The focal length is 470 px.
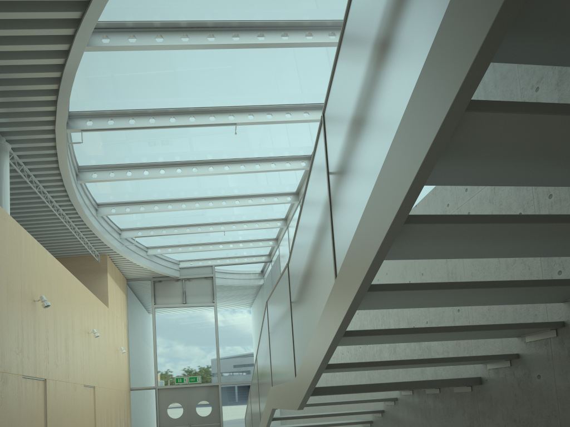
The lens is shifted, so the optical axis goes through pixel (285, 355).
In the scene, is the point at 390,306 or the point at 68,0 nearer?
the point at 390,306

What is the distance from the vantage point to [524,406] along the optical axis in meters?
3.45

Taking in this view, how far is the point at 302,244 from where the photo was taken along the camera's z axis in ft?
11.2

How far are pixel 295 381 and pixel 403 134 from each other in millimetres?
2456

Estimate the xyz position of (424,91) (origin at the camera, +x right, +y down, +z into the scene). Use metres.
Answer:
(0.43, -0.81, 1.45)

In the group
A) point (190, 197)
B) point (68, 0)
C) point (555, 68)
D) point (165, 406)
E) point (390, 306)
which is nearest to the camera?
point (390, 306)

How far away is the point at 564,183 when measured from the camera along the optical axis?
1.96 meters

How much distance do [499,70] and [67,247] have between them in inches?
412

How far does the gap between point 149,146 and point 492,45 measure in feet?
26.3

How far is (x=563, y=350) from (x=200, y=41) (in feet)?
17.3

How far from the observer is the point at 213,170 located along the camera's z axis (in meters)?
8.97

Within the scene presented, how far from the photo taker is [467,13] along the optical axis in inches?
47.5

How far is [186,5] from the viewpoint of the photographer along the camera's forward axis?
206 inches

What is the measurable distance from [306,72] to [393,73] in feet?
19.0

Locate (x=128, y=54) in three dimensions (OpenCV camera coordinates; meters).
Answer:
(-1.94, -3.73, 5.87)

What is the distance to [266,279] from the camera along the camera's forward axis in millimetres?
15941

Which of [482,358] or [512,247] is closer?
[512,247]

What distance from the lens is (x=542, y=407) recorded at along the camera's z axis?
10.7 feet

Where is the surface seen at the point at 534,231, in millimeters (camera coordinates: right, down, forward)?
(1086, -537, 2057)

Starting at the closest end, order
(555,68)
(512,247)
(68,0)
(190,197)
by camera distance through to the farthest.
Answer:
(512,247) → (555,68) → (68,0) → (190,197)

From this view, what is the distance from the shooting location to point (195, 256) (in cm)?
1515

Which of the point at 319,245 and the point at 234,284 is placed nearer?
the point at 319,245

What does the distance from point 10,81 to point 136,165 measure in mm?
3328
